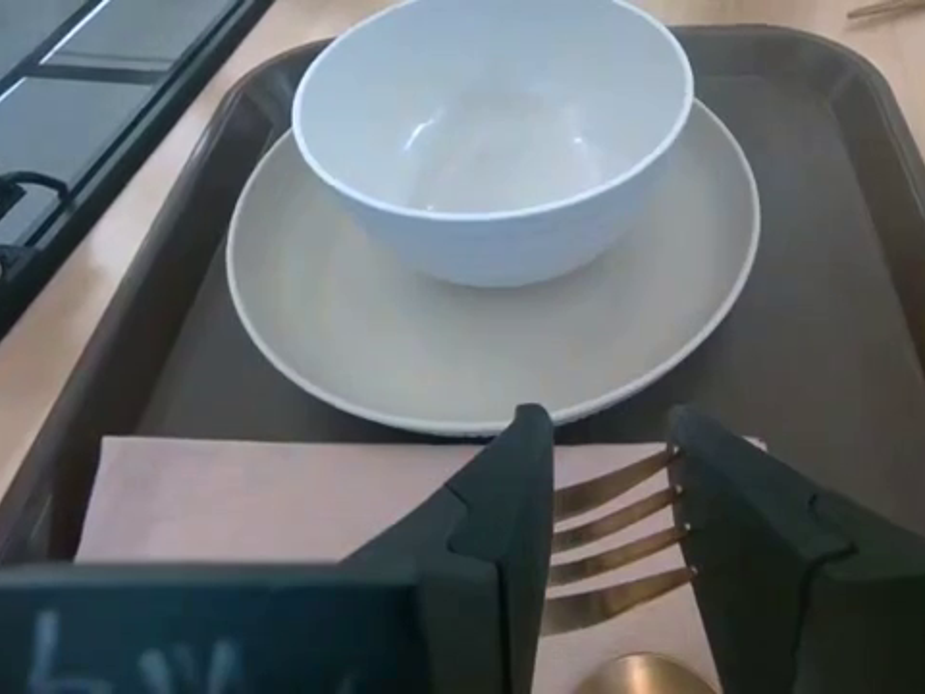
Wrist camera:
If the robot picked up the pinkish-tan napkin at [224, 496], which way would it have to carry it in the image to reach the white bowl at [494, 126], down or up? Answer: Up
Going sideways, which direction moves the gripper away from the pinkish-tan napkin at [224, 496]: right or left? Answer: Right
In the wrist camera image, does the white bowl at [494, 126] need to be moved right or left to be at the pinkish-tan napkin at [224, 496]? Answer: Left
